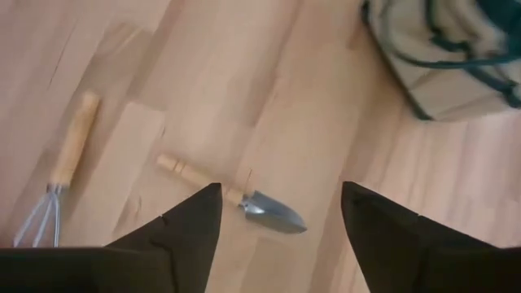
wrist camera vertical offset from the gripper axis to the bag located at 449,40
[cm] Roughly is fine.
6 cm up
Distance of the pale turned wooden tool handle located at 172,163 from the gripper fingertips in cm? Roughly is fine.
19 cm
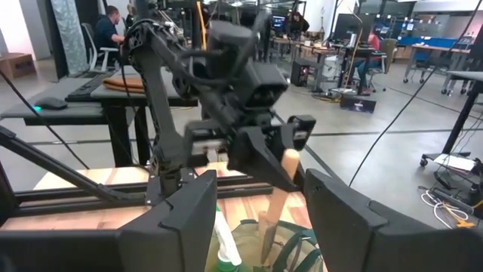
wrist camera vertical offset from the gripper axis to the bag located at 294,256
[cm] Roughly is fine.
25 cm down
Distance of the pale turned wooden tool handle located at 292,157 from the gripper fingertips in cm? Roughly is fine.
15 cm
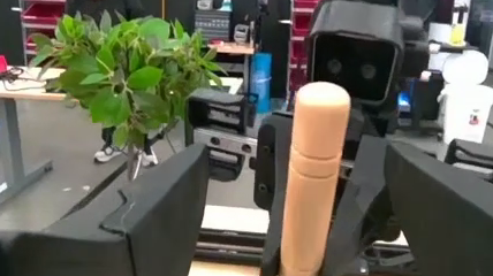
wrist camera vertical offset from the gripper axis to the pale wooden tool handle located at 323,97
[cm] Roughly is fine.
2 cm up
